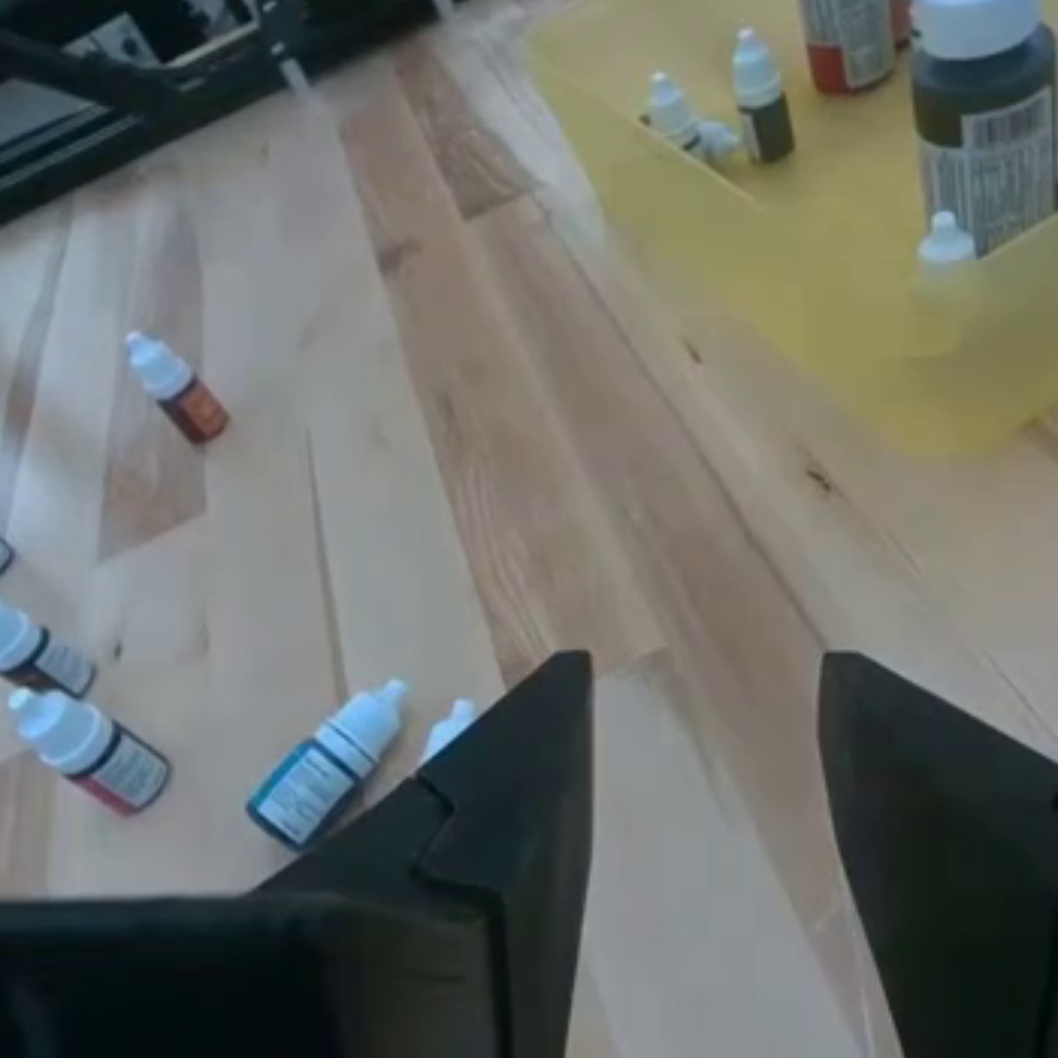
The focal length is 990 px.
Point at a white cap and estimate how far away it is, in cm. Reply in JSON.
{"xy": [977, 19], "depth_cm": 23.8}
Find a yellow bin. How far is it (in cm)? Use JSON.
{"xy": [950, 358], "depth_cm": 23.0}
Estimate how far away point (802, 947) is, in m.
0.196
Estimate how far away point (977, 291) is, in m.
0.218
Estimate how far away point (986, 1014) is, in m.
0.069
